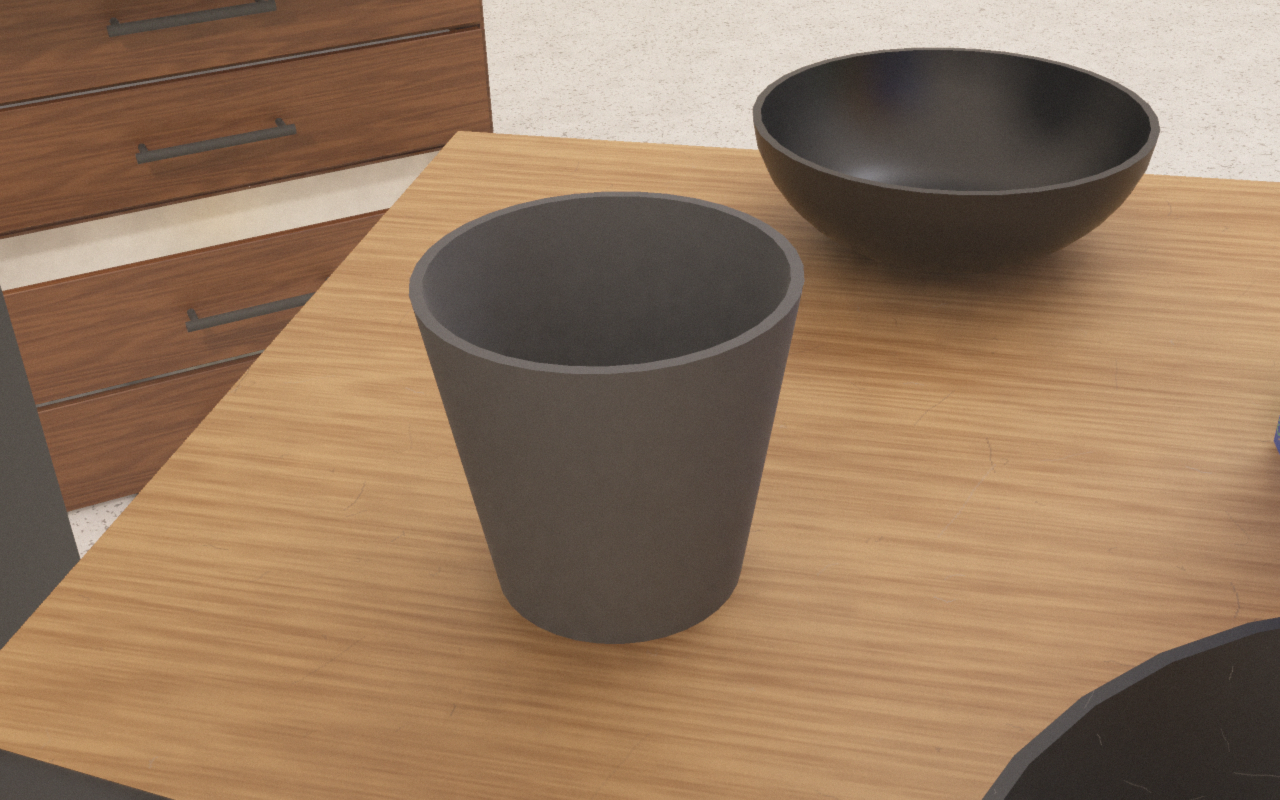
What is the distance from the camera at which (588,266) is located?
375mm

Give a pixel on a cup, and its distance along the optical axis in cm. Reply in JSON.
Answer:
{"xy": [620, 449], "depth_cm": 30.9}

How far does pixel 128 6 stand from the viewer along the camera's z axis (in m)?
1.433

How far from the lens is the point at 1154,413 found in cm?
42.9

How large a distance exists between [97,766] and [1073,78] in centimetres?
40.9

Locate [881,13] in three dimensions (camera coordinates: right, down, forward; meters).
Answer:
(0.471, -0.754, 2.859)

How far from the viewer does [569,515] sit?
0.323 metres

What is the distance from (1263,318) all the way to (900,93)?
0.166 metres

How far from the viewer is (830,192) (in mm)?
472

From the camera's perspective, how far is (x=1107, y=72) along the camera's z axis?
2.546 m

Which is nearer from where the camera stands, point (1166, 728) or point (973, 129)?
point (1166, 728)

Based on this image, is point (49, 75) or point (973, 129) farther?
point (49, 75)

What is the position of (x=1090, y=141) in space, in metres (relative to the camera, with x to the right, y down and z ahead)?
(0.165, -0.095, 0.536)

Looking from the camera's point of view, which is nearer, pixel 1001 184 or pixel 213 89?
pixel 1001 184

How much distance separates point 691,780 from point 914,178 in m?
0.315

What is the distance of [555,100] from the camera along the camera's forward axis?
8.226ft

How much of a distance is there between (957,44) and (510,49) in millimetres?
827

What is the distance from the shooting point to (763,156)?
502 millimetres
